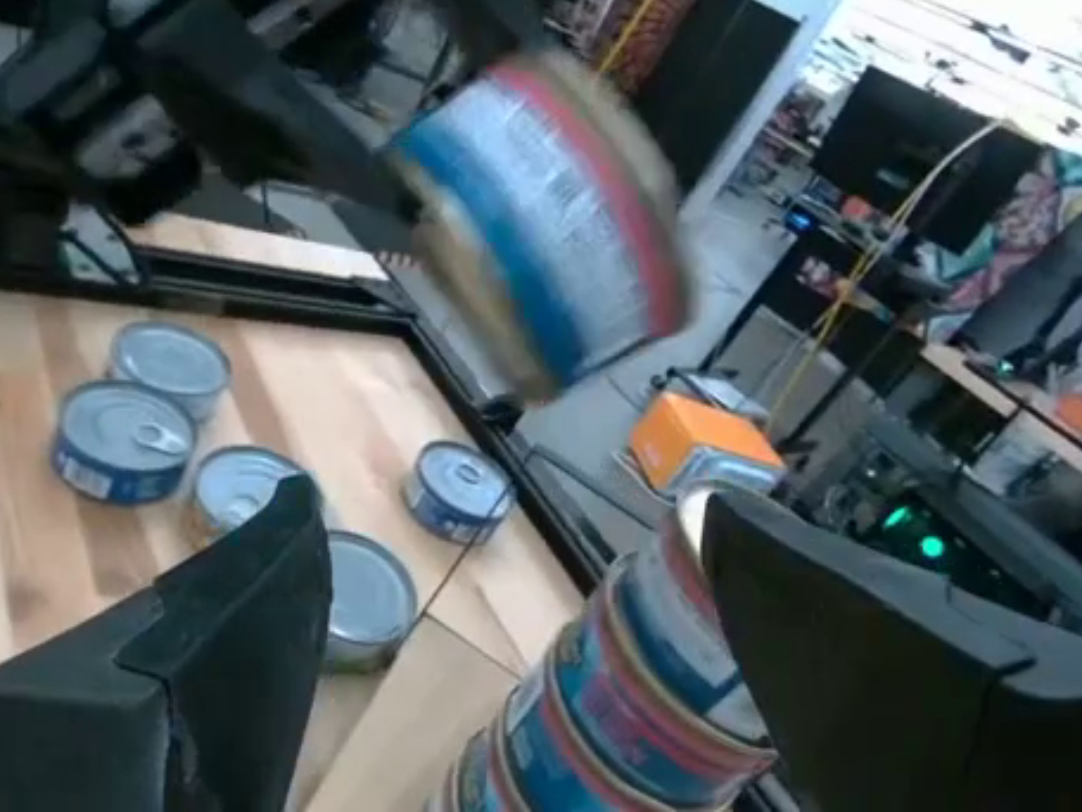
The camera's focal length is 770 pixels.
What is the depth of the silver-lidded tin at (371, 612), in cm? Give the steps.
Physical size ≈ 8.2 cm
Edges: (369, 669), (375, 541)
Size in pixels = √((375 - 369)² + (669 - 541)²) = 128 px
Distance from the camera = focal length × physical size / size in pixels = 770 × 8.2 / 128 = 49.3 cm
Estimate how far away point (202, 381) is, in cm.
55.9
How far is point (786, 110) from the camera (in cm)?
515.6
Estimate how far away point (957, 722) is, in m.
0.061
